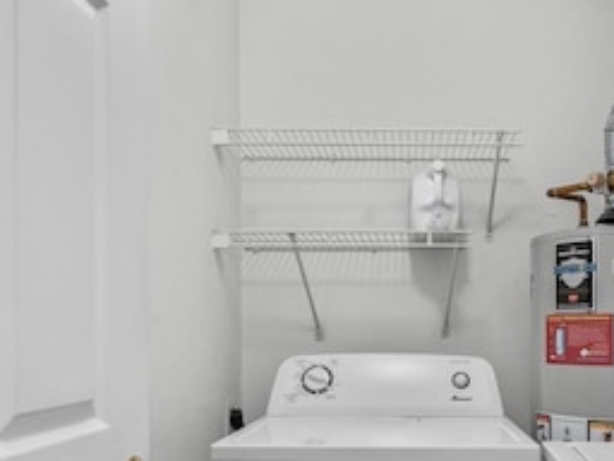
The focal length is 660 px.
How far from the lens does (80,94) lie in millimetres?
994

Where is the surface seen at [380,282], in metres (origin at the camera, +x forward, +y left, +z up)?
(2.50, -0.29, -0.20)

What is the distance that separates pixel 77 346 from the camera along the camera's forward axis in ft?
3.05

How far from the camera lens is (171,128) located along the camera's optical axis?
1.96 metres

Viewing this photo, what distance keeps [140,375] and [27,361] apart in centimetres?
31

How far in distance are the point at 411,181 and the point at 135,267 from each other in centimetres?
158

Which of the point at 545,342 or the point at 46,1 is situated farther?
the point at 545,342

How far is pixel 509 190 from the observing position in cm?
248

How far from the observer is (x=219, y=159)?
93.7 inches

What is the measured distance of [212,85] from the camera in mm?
2343

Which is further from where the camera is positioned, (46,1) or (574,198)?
(574,198)

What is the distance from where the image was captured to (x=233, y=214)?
99.8 inches

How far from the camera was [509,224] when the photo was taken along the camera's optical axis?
246cm

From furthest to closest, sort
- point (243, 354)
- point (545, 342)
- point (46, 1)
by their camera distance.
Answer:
point (243, 354), point (545, 342), point (46, 1)

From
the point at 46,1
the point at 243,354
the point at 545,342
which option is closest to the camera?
the point at 46,1

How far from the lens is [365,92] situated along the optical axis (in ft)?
8.51

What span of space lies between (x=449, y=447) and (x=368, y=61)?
1601 millimetres

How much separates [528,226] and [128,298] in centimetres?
177

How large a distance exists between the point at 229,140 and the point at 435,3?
0.96 meters

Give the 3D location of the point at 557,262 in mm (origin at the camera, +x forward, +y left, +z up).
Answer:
(2015, -806, -100)

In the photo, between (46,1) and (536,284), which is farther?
(536,284)

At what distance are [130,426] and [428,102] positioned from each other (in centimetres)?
184

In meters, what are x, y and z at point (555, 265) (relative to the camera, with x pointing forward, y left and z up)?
(2.02, -0.80, -0.11)
